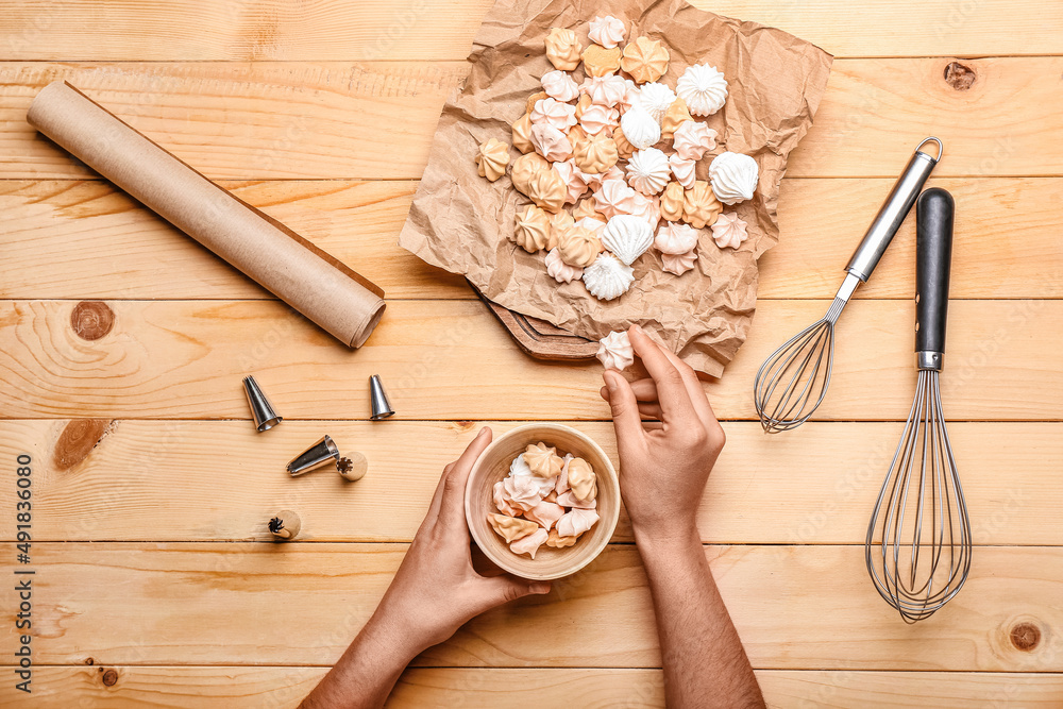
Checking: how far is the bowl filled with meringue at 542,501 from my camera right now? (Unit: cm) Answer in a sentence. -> The camera is 59.2 cm from the bowl filled with meringue at 542,501.
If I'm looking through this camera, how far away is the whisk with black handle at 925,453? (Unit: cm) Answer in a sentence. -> It's roughly 65.3 cm from the lens.
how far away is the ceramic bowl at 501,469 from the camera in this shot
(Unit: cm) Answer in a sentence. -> I'd say 60.9 cm.
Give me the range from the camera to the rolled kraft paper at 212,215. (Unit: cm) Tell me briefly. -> 64.3 cm.
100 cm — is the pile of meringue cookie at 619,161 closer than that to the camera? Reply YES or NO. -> YES
